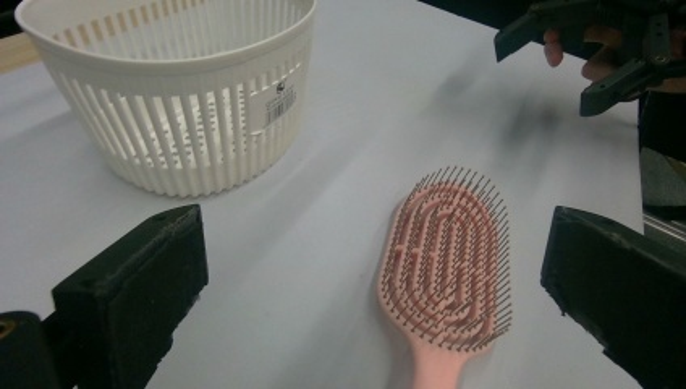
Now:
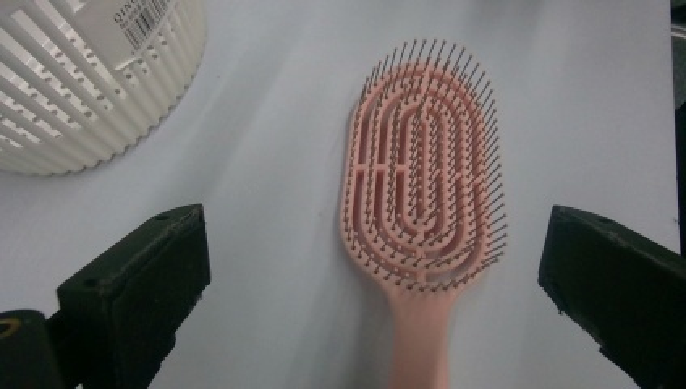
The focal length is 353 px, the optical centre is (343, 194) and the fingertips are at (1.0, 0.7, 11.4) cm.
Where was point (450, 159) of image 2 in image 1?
[469, 257]
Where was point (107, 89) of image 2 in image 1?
[238, 145]
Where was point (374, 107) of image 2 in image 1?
[416, 207]
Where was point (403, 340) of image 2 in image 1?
[421, 382]
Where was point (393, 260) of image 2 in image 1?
[419, 319]
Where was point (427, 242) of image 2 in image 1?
[446, 312]
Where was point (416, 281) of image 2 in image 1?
[436, 337]
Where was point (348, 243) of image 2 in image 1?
[383, 300]
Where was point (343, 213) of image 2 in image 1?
[382, 277]
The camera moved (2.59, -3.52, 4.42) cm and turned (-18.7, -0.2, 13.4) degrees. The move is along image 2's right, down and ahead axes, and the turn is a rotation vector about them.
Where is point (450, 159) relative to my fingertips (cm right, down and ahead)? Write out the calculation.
In image 1: (469, 257)
Lens distortion: small
Corrected for the turn = (469, 257) rotated by (18.7, 0.2, -13.4) degrees = (469, 110)
Disparity in y = 110 − 159 = -49 px
Pixels from centre = 110 − 194 = -84 px
Depth = (focal length × move down − pixels from centre × move ahead) / disparity = (353 × (-3.52) − (-84) × 4.42) / (-49) = (-1242.56 − (-371.28)) / (-49) = -871.28 / (-49) = 17.8 cm
Right of the camera = (x − centre x) × depth / focal length = (450 − 343) × 17.8 / 353 = 5.4 cm
Down from the camera = (y − centre y) × depth / focal length = (159 − 194) × 17.8 / 353 = -1.8 cm
From the fingertips = (right, down, depth) − fingertips = (5.4, -1.8, 17.8) − (1.0, 0.7, 11.4) = (4.4, -2.5, 6.4) cm
Would closing now pinch that exact spot? no
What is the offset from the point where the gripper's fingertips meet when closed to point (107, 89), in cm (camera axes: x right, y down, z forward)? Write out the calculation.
In image 1: (238, 145)
Lens distortion: small
Corrected for the turn = (238, 145) rotated by (18.7, 0.2, -13.4) degrees = (206, 48)
Disparity in x = 206 − 107 = 99 px
Pixels from centre = 206 − 343 = -137 px
Depth = (focal length × move right − pixels from centre × move ahead) / disparity = (353 × 2.59 − (-137) × 4.42) / 99 = (914.27 − (-605.54)) / 99 = 1519.81 / 99 = 15.4 cm
Right of the camera = (x − centre x) × depth / focal length = (107 − 343) × 15.4 / 353 = -10.3 cm
Down from the camera = (y − centre y) × depth / focal length = (89 − 194) × 15.4 / 353 = -4.6 cm
From the fingertips = (right, down, depth) − fingertips = (-10.3, -4.6, 15.4) − (1.0, 0.7, 11.4) = (-11.3, -5.3, 4.0) cm
Would closing now pinch that exact spot? no
